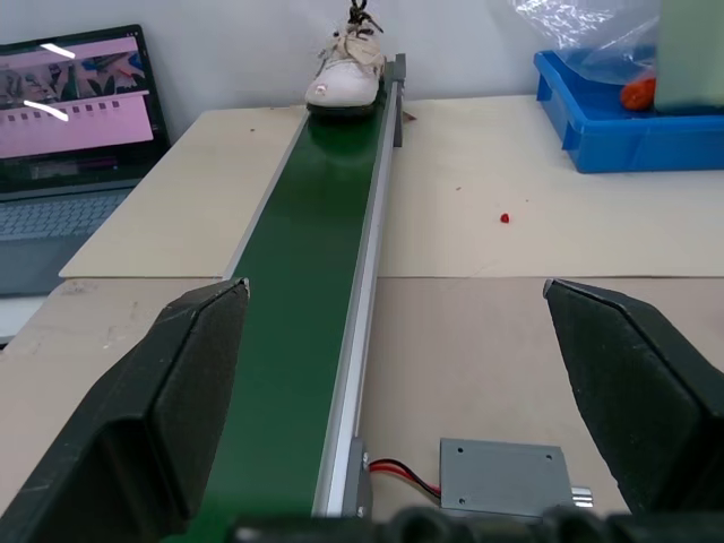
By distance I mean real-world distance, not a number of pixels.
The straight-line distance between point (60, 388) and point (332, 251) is 8.5 inches.
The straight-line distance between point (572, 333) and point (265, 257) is 9.1 inches.
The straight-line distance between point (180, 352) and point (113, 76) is 29.8 inches.
